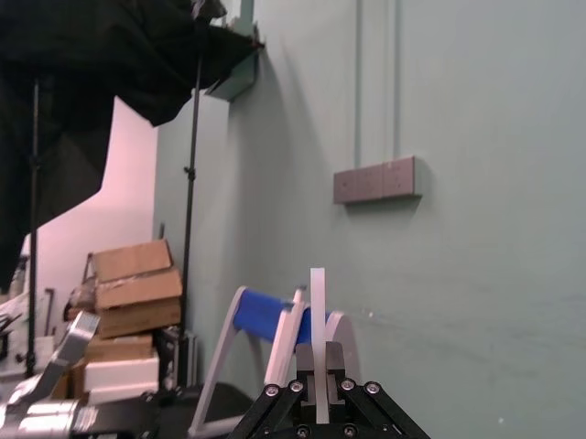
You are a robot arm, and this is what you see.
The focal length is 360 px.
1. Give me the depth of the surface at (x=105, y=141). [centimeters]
Depth: 125.8 cm.
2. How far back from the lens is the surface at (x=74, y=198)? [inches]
46.7 in or so.
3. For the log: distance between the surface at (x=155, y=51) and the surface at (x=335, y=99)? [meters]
Approximately 0.608 m.
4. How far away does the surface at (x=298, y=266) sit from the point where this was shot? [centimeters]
Close to 115.3 cm.
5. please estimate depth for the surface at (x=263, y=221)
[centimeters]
Its depth is about 134.4 cm.
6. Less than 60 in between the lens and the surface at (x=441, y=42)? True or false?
True
